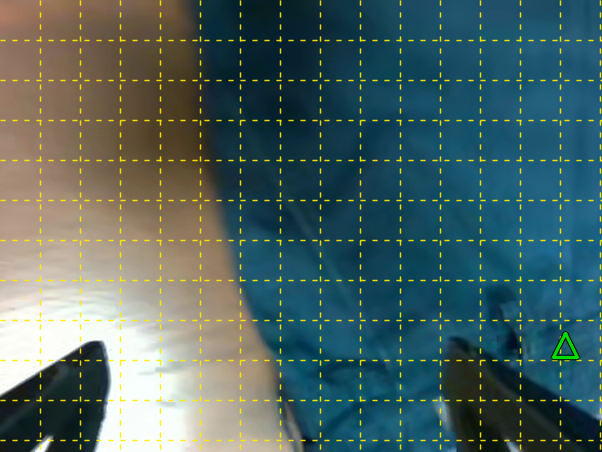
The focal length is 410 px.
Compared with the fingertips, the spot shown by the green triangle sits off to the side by 17.5 cm to the right.
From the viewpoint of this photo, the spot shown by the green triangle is 24.2 cm away.
